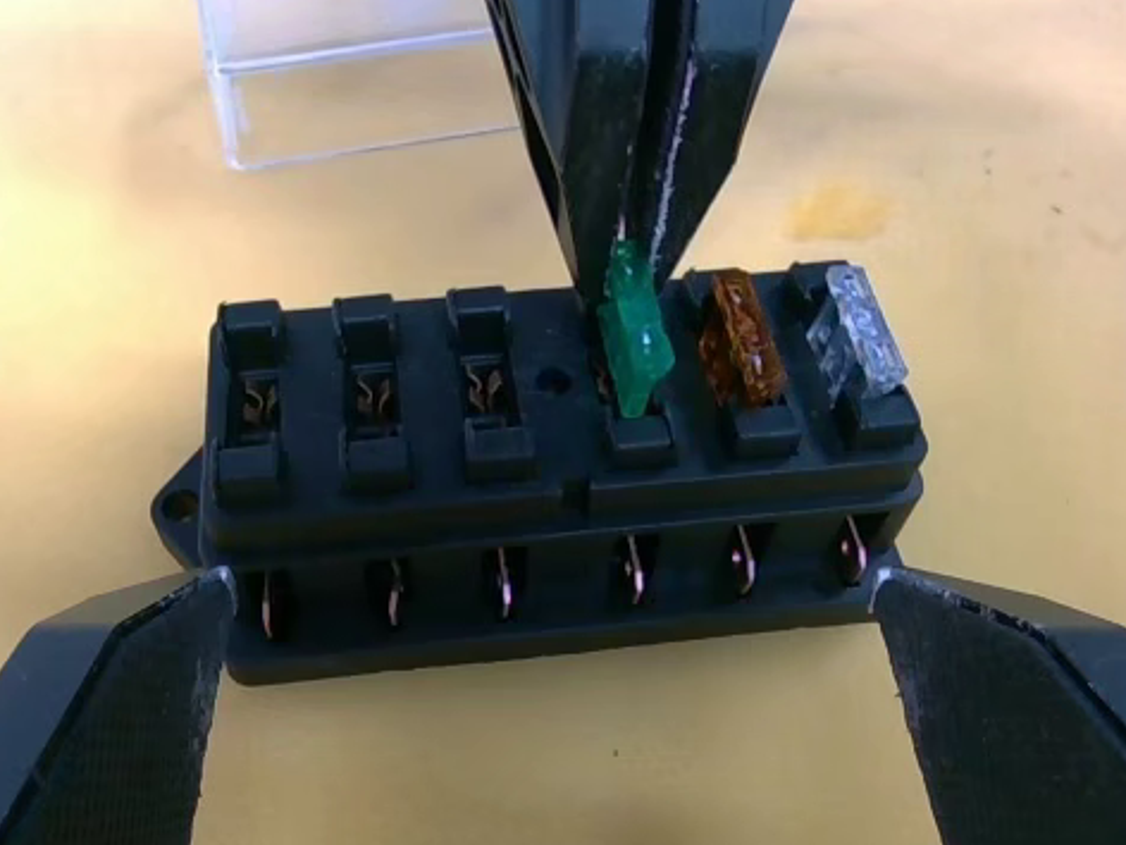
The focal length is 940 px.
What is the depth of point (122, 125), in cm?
20.5
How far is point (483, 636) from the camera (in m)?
0.137
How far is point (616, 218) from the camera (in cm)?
11.6
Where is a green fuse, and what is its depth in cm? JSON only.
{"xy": [638, 347], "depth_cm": 12.1}
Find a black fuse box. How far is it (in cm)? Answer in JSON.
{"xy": [425, 490], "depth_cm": 12.6}
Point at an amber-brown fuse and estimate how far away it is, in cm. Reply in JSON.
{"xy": [738, 349], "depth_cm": 13.0}
